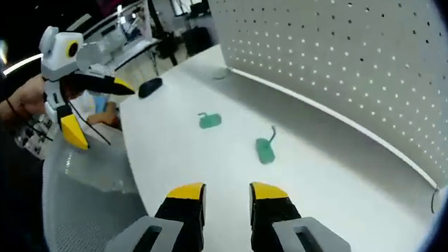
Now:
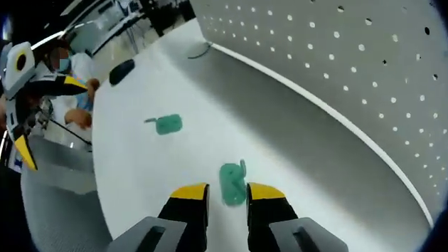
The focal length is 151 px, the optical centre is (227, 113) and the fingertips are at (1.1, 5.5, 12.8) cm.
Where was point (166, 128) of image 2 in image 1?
[207, 123]
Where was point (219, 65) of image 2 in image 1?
[241, 85]
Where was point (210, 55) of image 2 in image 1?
[232, 78]
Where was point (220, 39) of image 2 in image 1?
[240, 65]
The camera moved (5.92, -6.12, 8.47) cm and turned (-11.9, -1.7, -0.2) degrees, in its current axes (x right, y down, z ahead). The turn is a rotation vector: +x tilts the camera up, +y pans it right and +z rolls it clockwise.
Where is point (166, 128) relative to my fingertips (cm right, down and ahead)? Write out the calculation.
Match in image 1: (207, 123)
Lens distortion: too large to triangulate
Estimated depth ≈ 20.0 cm
Right of the camera ≈ -8.6 cm
Down from the camera ≈ 2.1 cm
Offset = (right, down, depth) - fingertips = (-8.6, 2.1, 20.0) - (1.1, 5.5, 12.8) = (-9.7, -3.4, 7.2) cm
Between the fingers? no
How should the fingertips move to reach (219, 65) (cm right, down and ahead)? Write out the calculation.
Match in image 1: (241, 85)
Lens distortion: small
Without the rotation = (241, 85) rotated by (11.9, 1.7, 0.2) degrees = (247, 51)
Parallax in x = 247 - 219 = 28 px
Pixels from centre = 247 - 227 = 20 px
Depth = (focal length · move right - pixels from centre · move ahead) / parallax = (151 · 5.92 - 20 · 8.47) / 28 = (893.92 - 169.4) / 28 = 724.52 / 28 = 25.9 cm
Right of the camera ≈ -1.4 cm
Down from the camera ≈ -8.5 cm
Offset = (right, down, depth) - fingertips = (-1.4, -8.5, 25.9) - (1.1, 5.5, 12.8) = (-2.5, -14.0, 13.1) cm
Between the fingers? no
